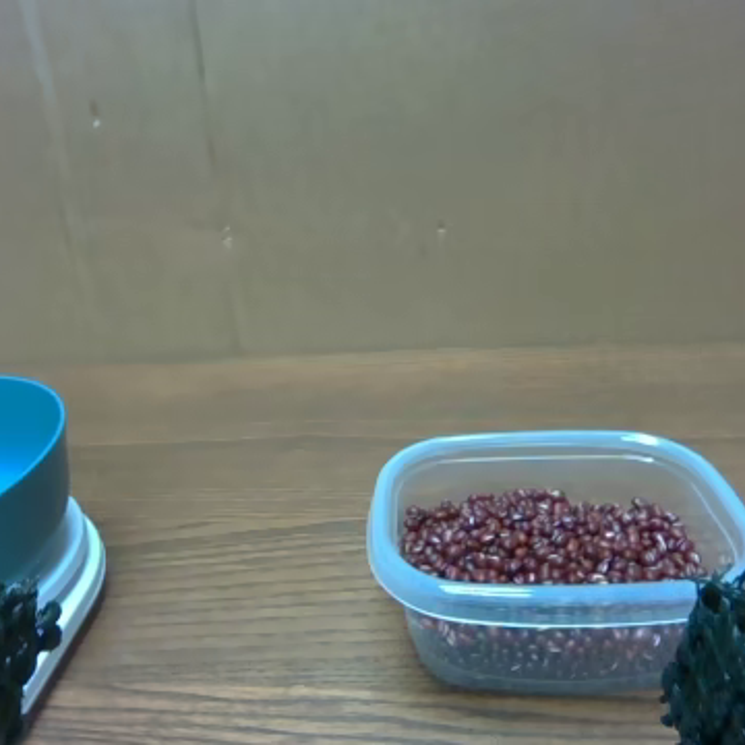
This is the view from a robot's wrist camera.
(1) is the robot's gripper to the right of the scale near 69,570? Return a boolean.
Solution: True
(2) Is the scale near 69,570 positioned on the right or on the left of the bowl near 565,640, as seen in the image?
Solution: Left
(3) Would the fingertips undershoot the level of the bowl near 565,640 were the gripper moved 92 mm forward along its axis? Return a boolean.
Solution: True
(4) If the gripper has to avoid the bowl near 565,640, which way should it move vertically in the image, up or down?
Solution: Up
